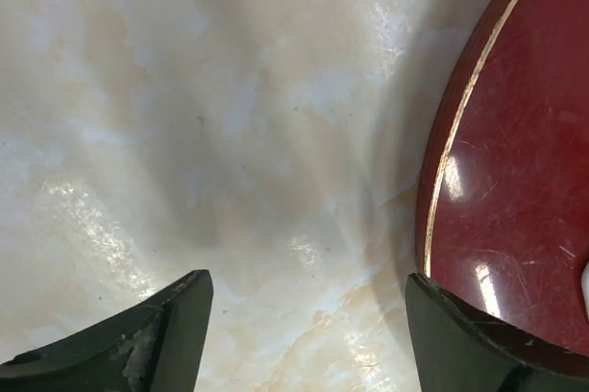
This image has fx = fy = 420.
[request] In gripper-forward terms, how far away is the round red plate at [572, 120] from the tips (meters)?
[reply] 0.064 meters
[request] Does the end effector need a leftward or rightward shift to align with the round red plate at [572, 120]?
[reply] right
